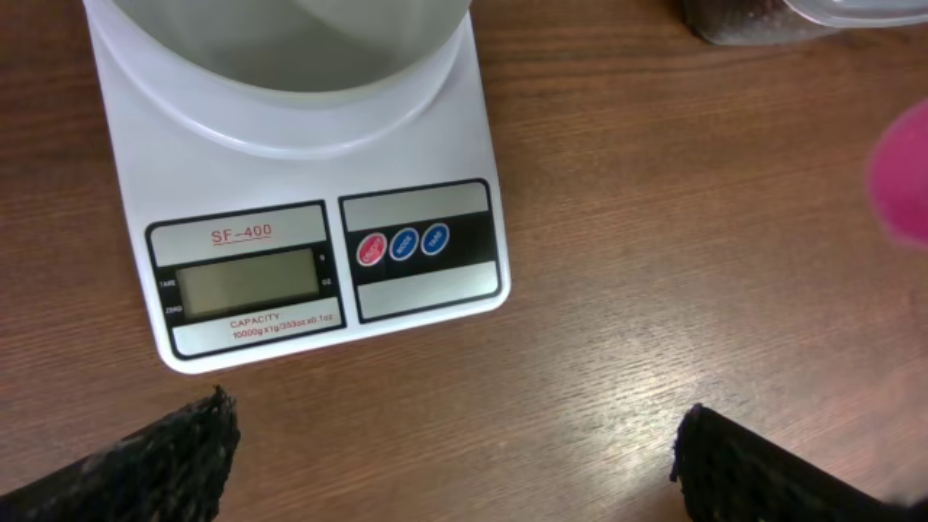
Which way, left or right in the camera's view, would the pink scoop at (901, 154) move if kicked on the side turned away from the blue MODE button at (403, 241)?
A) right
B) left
B)
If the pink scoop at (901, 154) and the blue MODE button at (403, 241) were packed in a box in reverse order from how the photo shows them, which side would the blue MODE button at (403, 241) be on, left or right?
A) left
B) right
B)
